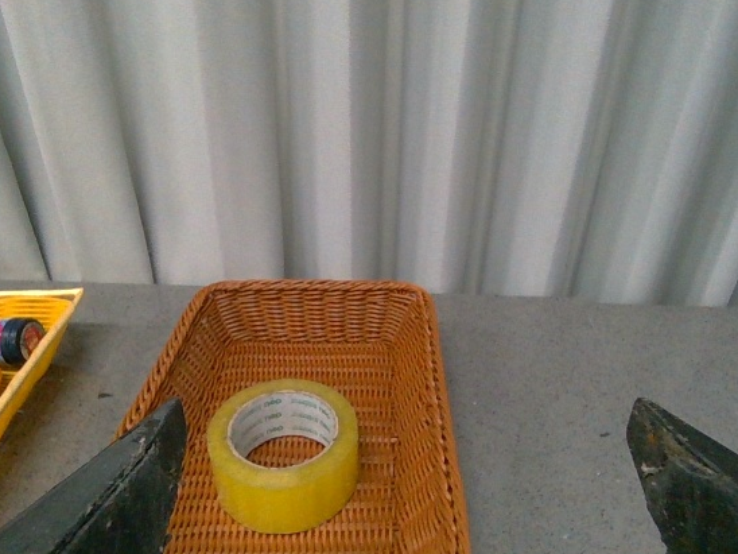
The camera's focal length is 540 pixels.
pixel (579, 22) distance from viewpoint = 54.7 centimetres
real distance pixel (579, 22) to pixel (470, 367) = 36.5 centimetres
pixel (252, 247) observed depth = 64.3 centimetres
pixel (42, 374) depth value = 52.0 centimetres
